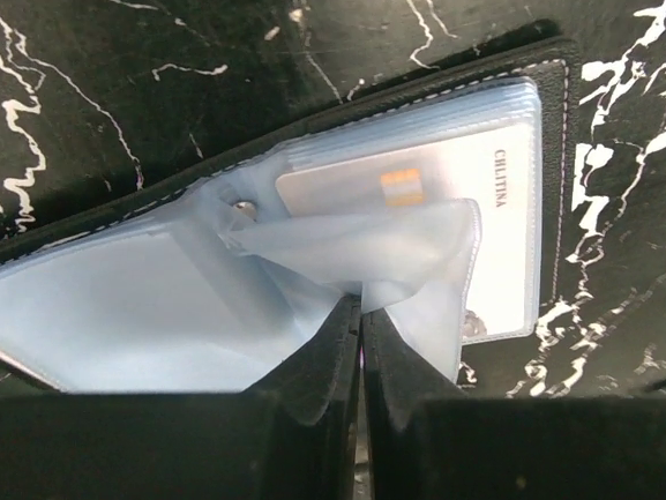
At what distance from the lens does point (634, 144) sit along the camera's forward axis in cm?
12.7

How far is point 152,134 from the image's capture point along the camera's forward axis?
102 millimetres

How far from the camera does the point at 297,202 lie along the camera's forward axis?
11.2 centimetres

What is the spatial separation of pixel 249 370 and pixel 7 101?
0.311 ft

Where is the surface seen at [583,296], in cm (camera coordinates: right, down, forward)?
(9.5, 1.7, 18.2)

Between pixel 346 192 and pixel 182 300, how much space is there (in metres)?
0.050

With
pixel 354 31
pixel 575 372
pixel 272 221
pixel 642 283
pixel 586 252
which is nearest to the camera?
pixel 354 31

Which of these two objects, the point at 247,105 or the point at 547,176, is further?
the point at 547,176

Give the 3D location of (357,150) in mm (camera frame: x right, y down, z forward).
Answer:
(5, -20, 102)

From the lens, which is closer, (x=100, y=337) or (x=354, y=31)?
(x=354, y=31)

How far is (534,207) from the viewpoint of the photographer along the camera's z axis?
0.388ft

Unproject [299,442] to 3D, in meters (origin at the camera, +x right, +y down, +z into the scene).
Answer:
(-0.003, 0.016, 0.042)

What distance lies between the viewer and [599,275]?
0.567ft

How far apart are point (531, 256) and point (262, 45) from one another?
8.8 cm

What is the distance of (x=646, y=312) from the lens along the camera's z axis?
0.665 feet

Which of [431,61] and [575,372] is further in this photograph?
[575,372]

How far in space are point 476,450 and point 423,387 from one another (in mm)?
51

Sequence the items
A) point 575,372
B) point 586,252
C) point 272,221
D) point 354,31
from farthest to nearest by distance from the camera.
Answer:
point 575,372
point 586,252
point 272,221
point 354,31

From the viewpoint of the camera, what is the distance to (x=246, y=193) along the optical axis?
4.37 inches

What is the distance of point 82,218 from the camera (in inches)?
4.23

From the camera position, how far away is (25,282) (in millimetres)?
111

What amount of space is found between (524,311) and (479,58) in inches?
3.28

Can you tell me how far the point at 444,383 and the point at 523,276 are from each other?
69 millimetres
